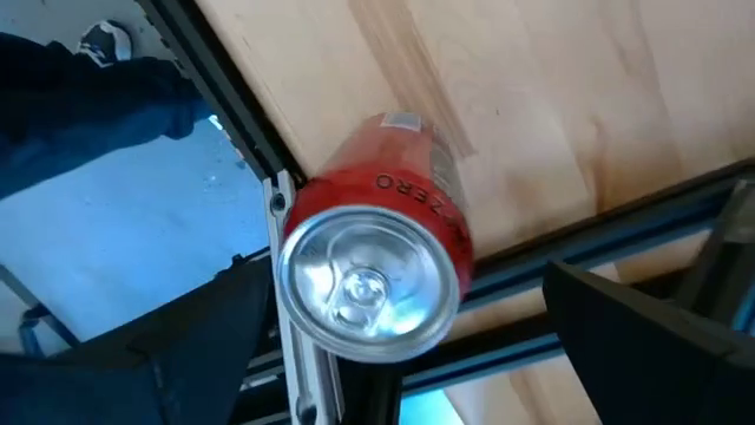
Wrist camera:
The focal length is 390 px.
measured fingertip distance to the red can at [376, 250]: 1.4 centimeters
